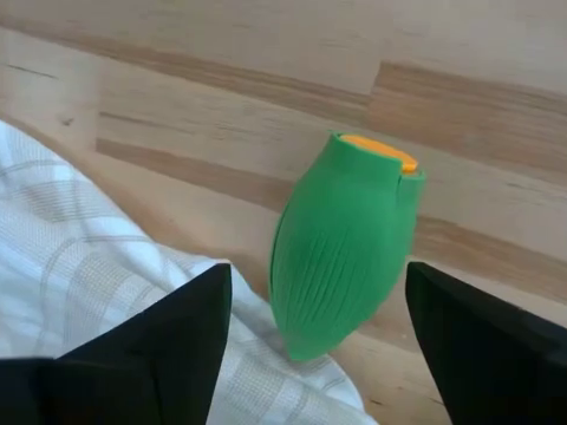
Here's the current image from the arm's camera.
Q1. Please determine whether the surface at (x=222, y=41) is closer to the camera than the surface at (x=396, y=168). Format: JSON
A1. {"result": false}

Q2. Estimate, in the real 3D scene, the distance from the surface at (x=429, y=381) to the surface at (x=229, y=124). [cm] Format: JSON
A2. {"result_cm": 14.6}

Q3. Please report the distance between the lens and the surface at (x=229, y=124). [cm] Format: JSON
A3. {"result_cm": 16.6}

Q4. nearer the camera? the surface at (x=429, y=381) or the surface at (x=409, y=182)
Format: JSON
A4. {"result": "surface at (x=409, y=182)"}

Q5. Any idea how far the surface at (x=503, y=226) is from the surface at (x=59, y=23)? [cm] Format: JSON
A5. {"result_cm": 21.1}

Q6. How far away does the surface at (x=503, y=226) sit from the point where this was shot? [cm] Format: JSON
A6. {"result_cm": 15.0}

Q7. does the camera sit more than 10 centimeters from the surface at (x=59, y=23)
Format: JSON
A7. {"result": true}

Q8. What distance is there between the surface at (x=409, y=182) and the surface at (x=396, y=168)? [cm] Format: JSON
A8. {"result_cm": 0.7}

